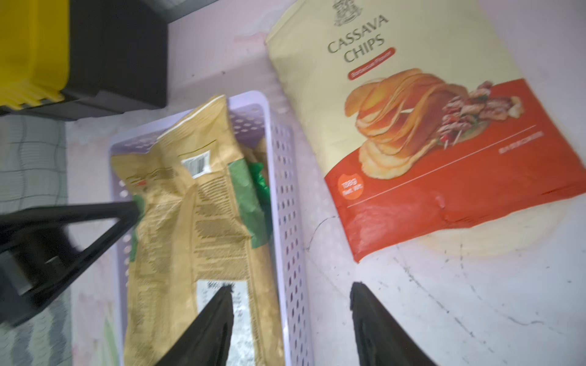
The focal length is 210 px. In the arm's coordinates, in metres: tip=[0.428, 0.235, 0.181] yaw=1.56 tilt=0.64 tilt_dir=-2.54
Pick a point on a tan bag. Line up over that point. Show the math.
Tan bag: pixel (200, 248)
Spot straight below the gripper: (344, 232)
Error right in the picture ≈ -0.141 m
Error up in the picture ≈ -0.014 m
Picture right, in the arm's axes = (cos(yaw), sin(yaw)) = (cos(1.56), sin(1.56)) = (0.011, 1.000)
Picture up, in the arm's axes = (-sin(yaw), cos(yaw)) = (-1.000, 0.011)
Move = error right × picture right + error up × picture up = -0.141 × (0.011, 1.000) + (-0.014) × (-1.000, 0.011) = (0.012, -0.141) m
Goal = tip + move = (0.428, 0.235) + (0.012, -0.141) = (0.440, 0.094) m
Distance to move = √(0.012² + (-0.141)²) = 0.142 m
Lined up before the move (within 0.02 m)? 0.142 ≥ 0.02, so no
